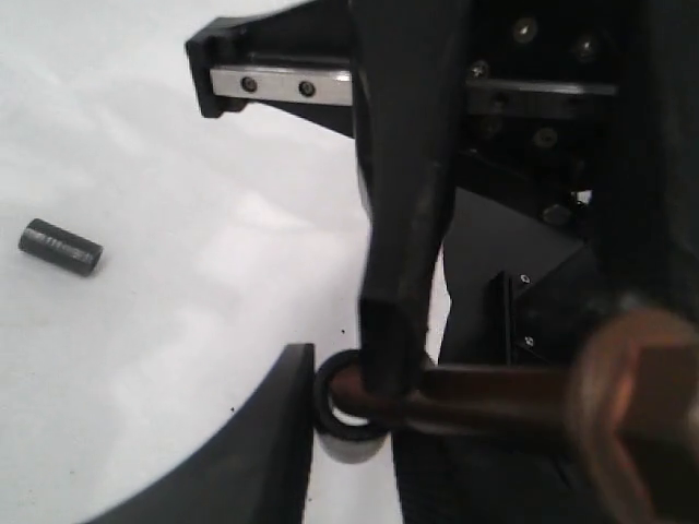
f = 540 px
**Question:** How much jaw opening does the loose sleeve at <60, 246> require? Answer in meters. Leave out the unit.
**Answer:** 0.016

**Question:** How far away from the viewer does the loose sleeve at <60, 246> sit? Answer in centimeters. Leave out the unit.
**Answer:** 25.4

